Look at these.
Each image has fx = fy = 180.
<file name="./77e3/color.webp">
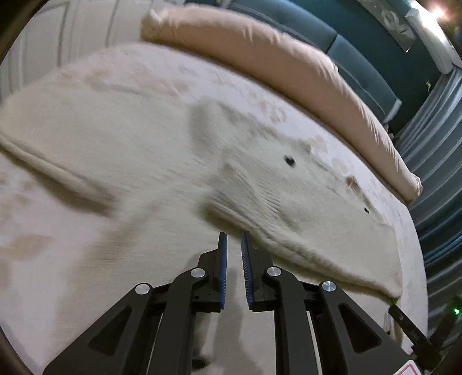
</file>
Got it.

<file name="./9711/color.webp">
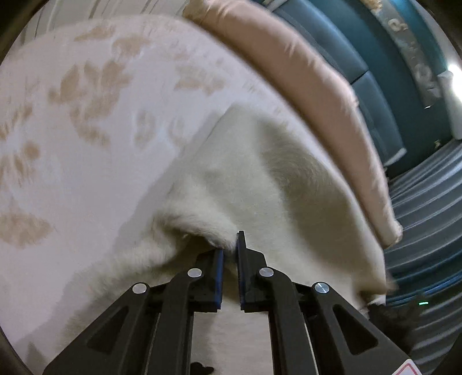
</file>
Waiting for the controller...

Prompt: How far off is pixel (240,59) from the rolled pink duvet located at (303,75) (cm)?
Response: 20.3

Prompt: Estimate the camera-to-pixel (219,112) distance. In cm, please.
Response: 23.5

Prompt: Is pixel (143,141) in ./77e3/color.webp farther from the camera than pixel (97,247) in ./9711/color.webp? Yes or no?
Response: Yes.

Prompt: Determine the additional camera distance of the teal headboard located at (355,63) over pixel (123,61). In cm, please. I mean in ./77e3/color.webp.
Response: 76.0

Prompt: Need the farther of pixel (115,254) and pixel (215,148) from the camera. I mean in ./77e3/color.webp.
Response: pixel (215,148)

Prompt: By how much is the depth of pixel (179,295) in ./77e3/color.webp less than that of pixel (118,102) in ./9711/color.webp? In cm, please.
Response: 6.9

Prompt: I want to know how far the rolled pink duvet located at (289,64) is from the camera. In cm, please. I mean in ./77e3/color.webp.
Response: 44.2

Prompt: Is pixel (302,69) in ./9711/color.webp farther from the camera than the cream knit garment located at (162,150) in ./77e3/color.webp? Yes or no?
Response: Yes.

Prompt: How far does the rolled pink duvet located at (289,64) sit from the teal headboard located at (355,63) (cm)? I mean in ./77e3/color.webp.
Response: 133.8

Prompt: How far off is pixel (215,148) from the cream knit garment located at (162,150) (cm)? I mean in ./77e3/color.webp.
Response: 6.6

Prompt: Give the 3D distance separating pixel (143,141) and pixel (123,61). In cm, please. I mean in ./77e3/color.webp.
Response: 27.1

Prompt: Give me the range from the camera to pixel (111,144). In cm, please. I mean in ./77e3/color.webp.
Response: 14.4

